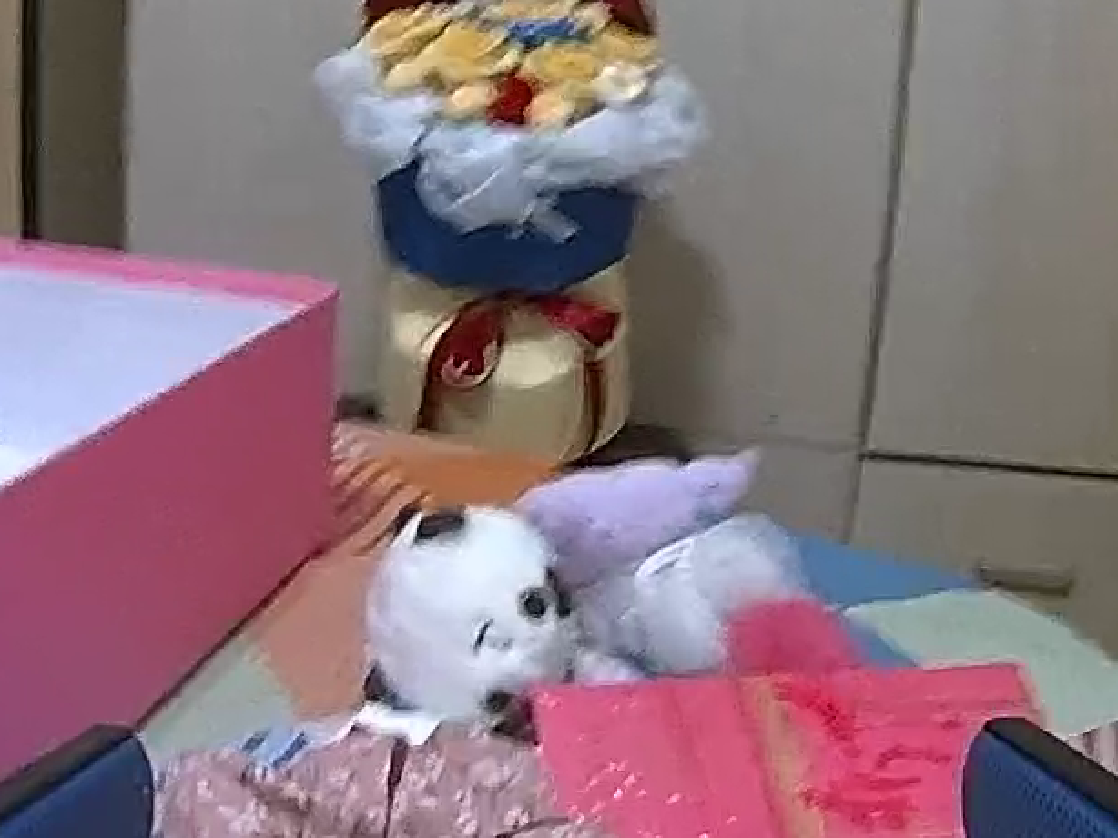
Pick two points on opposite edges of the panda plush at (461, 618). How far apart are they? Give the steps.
Real size ~ 6.8 cm
Opposite edges: (365, 618), (574, 618)
Size in pixels = 574 - 365 = 209 px
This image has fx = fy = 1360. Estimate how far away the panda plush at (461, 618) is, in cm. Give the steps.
Distance = focal length * real size / size in pixels = 1360 * 6.8 / 209 = 44.2 cm
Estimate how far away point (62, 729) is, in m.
0.397
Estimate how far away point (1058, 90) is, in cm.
111.1
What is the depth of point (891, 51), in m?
1.123
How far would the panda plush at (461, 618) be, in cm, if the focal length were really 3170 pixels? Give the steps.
Distance = focal length * real size / size in pixels = 3170 * 6.8 / 209 = 103.1 cm
